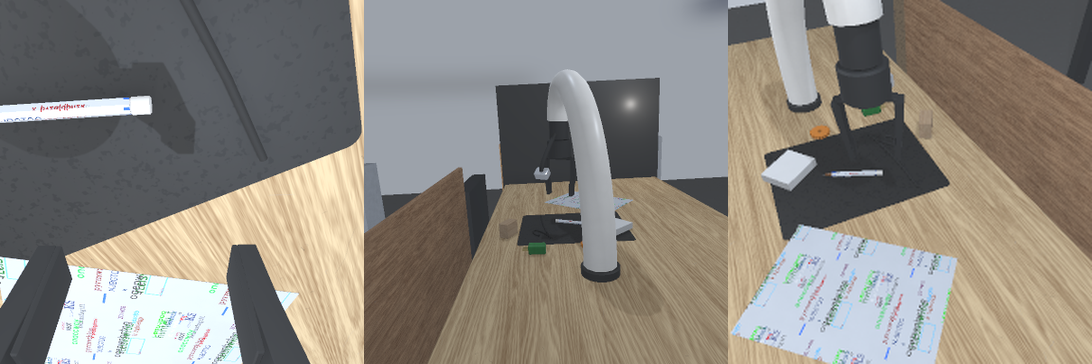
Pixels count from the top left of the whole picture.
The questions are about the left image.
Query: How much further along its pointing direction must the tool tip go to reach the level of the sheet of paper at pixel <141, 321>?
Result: 8 cm.
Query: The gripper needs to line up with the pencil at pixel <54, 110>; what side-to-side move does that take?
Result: Left by 6 cm.
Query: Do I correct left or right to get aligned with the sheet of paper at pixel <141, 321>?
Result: Left.
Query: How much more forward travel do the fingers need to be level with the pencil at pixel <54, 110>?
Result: 7 cm.
